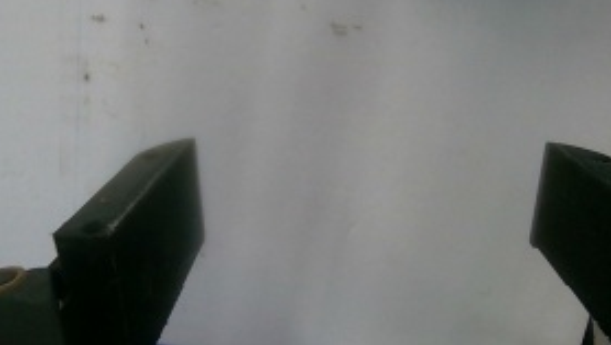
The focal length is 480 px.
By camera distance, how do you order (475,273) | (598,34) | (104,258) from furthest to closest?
(475,273) > (598,34) > (104,258)

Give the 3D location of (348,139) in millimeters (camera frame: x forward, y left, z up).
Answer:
(252, -23, 18)

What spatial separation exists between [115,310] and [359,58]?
0.197m

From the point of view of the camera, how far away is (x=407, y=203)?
25.7 cm

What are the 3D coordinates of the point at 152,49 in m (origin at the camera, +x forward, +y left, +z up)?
(0.250, 0.080, 0.065)

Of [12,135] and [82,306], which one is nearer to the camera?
[82,306]

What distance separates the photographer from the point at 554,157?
0.094 meters

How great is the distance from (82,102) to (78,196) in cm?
5.4

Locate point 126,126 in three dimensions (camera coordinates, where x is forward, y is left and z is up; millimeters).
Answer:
(261, 97, 25)

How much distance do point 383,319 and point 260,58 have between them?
16.1 cm

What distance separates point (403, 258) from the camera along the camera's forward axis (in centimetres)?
26.5

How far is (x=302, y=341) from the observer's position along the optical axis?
281mm

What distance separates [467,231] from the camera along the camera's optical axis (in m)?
0.258

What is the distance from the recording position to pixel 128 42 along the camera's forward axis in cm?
25.1

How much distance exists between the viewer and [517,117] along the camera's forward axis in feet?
0.795

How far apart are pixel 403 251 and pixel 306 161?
73 mm

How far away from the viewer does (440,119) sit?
24.6 cm

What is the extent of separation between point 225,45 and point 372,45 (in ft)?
0.249

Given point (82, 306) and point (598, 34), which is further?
point (598, 34)

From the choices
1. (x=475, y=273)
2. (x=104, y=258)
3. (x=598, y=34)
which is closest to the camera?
(x=104, y=258)

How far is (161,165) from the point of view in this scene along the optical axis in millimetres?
85

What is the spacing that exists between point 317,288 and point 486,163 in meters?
0.116
